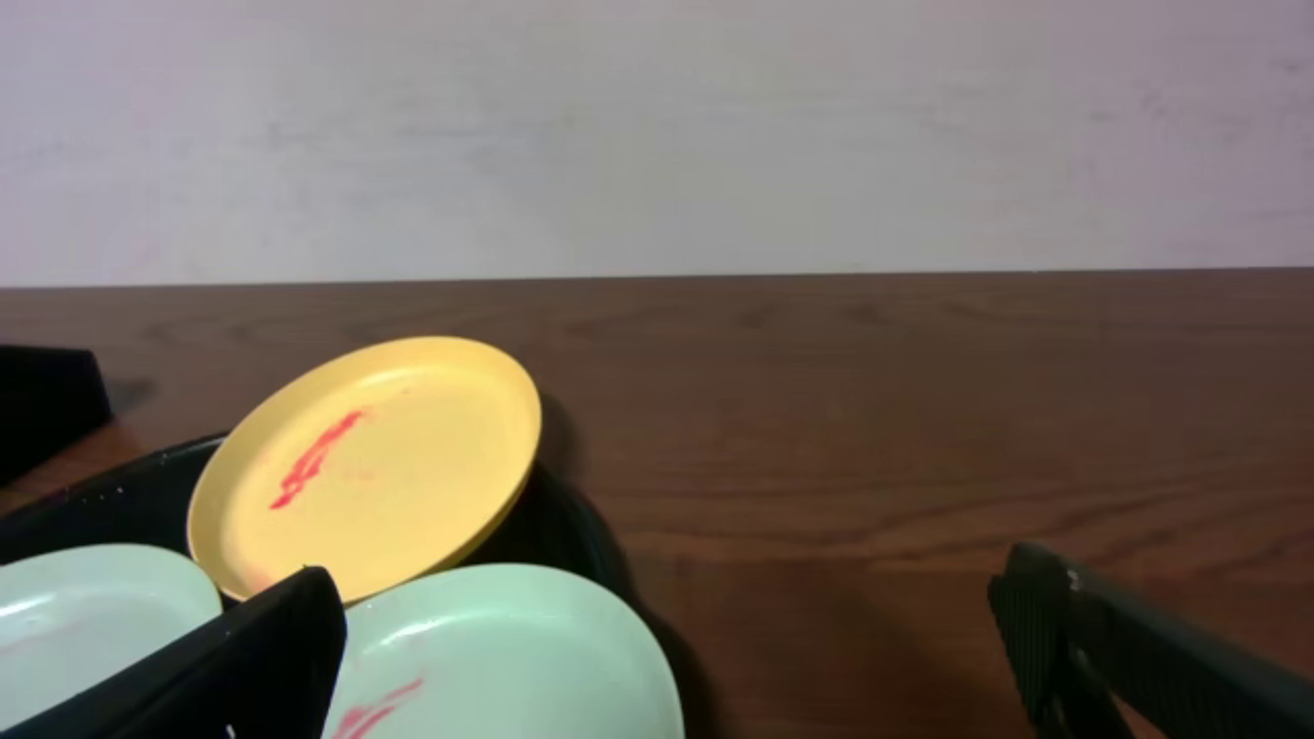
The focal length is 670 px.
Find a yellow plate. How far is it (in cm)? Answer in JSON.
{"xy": [362, 479], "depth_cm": 35.2}
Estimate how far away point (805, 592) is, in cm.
30.1
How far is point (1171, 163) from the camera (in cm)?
53.3
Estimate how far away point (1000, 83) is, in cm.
51.3
